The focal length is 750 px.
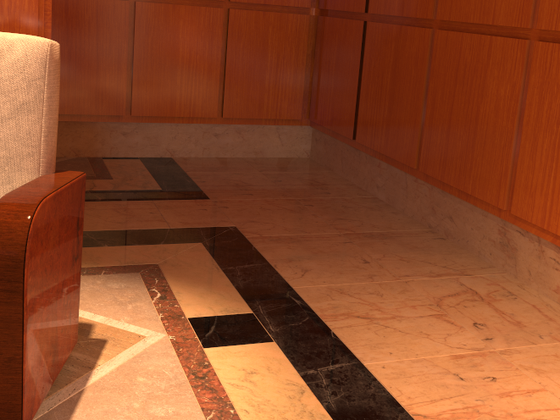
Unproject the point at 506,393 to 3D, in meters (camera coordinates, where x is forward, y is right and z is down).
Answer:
(2.33, 0.69, 0.56)

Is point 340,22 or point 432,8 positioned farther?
point 340,22

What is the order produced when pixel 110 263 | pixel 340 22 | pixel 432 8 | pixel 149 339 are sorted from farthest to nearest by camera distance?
pixel 340 22, pixel 432 8, pixel 110 263, pixel 149 339

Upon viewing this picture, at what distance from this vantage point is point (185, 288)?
2952 mm

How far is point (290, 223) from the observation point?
3903 millimetres

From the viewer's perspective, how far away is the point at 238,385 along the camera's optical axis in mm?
2261

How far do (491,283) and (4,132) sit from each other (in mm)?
2107

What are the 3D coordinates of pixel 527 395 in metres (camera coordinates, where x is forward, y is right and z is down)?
(2.32, 0.76, 0.57)

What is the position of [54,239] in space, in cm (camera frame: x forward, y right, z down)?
(198, -59, 7)

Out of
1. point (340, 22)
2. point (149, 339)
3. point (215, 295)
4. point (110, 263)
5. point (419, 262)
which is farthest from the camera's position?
point (340, 22)

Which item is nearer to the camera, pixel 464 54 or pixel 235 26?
pixel 464 54

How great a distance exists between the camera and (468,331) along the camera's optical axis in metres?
2.75

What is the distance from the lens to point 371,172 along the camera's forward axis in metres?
4.63

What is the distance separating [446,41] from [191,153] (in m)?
2.18

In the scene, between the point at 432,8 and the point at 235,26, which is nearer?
the point at 432,8

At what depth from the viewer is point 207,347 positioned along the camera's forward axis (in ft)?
8.15

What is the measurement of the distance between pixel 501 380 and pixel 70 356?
135 centimetres

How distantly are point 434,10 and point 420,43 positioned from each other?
20 cm

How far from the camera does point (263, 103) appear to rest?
5.29 m

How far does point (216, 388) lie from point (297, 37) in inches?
137

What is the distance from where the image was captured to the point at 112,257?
322 centimetres

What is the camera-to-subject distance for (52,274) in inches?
78.7

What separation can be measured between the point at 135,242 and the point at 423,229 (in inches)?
59.4
